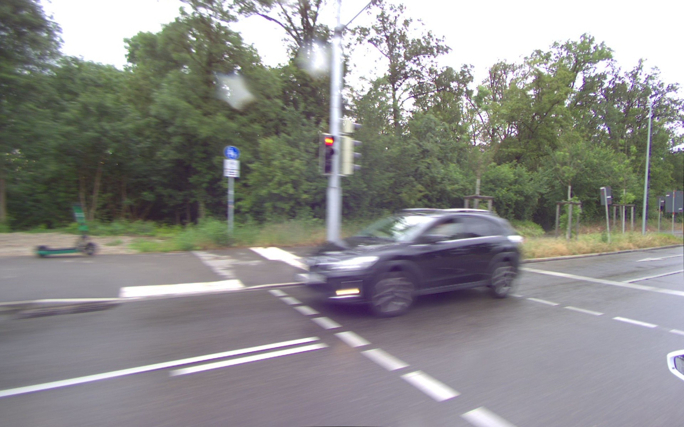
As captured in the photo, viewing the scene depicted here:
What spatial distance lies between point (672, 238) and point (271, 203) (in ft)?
72.0

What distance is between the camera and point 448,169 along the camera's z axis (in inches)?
829

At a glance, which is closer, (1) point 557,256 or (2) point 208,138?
(1) point 557,256

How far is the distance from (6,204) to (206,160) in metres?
8.56

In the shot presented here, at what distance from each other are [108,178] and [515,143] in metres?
31.3

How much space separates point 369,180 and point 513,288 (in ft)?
30.6

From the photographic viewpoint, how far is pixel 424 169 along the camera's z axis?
19929mm

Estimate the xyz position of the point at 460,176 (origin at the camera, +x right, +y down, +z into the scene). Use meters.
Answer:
(7.94, -2.61, 23.98)

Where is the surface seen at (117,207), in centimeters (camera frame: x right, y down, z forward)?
(-1072, -37, 1655)

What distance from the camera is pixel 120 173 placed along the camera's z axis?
1622 centimetres

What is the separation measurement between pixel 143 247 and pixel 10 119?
910cm

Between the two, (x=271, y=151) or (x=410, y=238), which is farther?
(x=271, y=151)

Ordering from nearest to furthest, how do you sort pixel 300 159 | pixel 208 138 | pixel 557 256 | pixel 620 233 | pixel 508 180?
pixel 557 256 → pixel 208 138 → pixel 300 159 → pixel 620 233 → pixel 508 180

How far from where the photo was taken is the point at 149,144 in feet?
57.4

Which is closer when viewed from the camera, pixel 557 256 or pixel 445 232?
pixel 445 232

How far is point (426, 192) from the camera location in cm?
1986

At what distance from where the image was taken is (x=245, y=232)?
12.1 meters

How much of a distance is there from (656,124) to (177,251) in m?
61.9

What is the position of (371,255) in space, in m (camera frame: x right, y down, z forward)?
(0.41, 0.59, 5.42)

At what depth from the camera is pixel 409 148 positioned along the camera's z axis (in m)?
18.6

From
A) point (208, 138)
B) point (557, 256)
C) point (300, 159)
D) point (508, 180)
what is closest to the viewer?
point (557, 256)

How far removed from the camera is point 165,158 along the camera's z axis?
16.8 m

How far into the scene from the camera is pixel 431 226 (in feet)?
24.8
